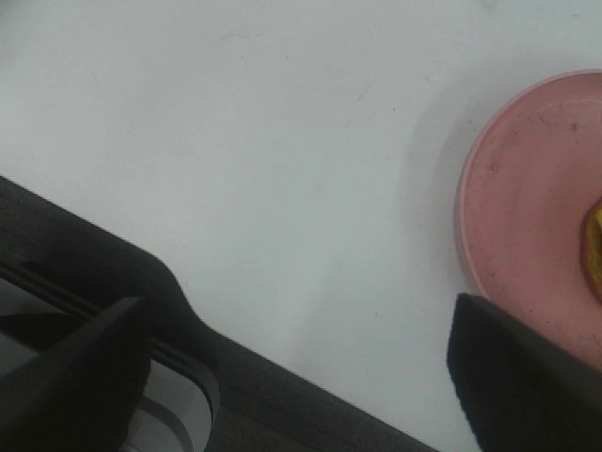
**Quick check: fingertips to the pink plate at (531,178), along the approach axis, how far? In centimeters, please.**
20.5

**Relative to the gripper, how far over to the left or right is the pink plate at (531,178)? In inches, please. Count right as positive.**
6.4

